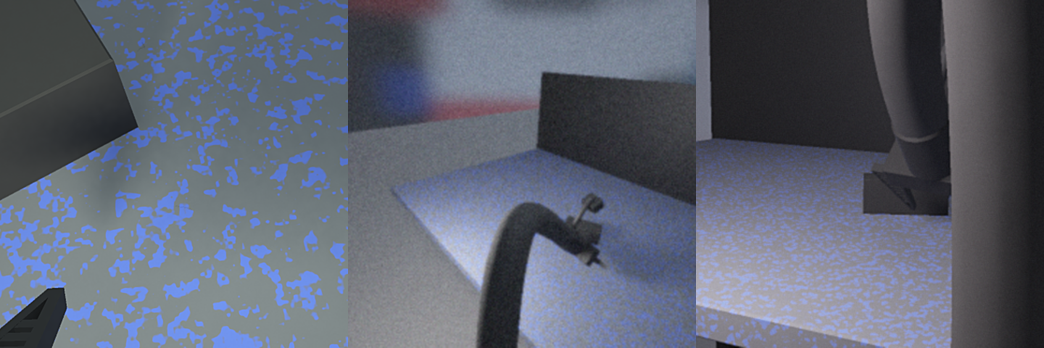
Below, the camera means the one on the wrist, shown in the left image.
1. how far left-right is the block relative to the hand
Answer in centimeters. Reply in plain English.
From here, 6.9 centimeters left.
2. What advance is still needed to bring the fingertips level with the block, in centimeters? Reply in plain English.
Roughly 2.5 centimeters.
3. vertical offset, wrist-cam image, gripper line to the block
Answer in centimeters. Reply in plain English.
Go 5.5 centimeters up.
